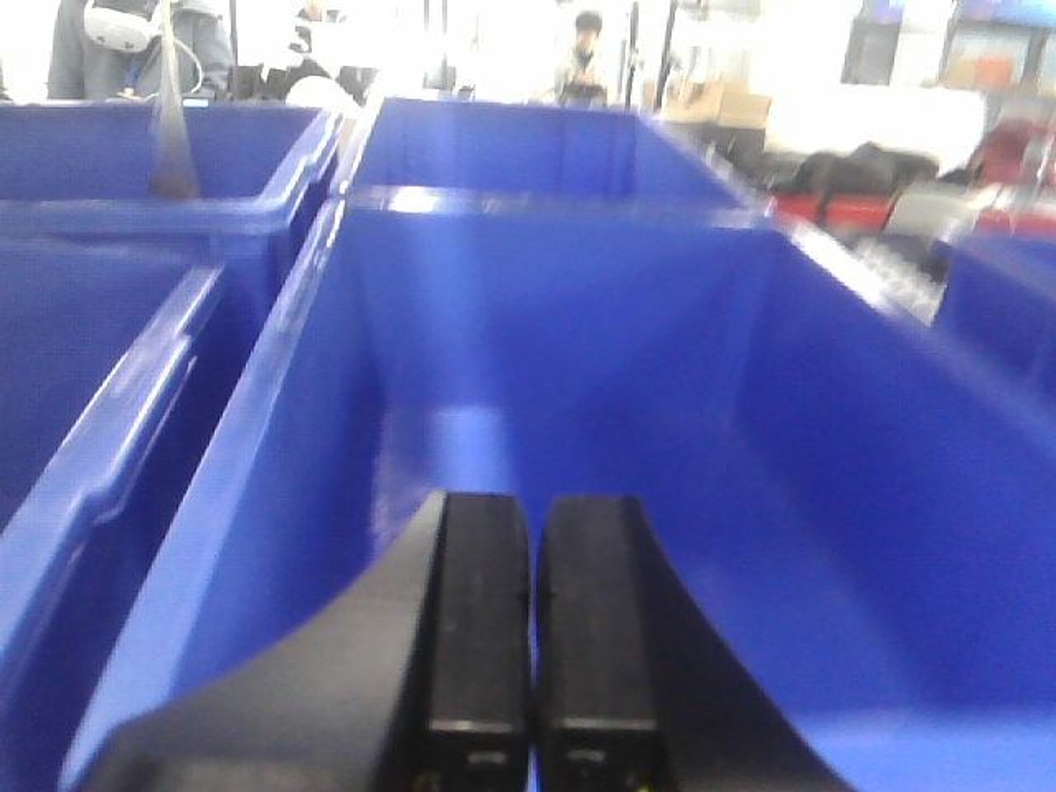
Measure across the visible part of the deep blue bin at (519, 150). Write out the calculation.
Physical span ≈ 34.4 cm
Opposite edges: (350, 146), (698, 156)
Span in pixels = √((698 - 350)² + (156 - 146)²) = 348 px
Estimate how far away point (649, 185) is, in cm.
94.5
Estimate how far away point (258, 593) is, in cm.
30.6
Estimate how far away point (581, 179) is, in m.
1.043
